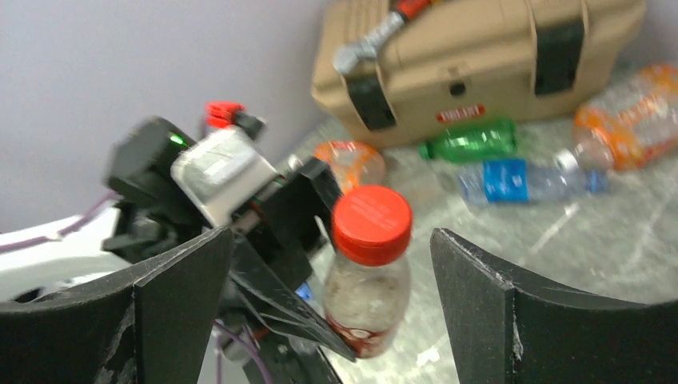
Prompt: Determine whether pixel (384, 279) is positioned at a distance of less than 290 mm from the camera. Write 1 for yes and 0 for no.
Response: 1

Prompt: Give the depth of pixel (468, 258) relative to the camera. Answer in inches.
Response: Maybe 4.1 in.

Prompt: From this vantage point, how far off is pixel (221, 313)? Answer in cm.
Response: Looks like 49.5 cm.

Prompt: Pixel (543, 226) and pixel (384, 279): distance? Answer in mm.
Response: It comes to 416 mm.

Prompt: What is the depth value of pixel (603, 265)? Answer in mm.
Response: It's about 455 mm away.

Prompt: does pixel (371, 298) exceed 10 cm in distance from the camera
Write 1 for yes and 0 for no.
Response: 1

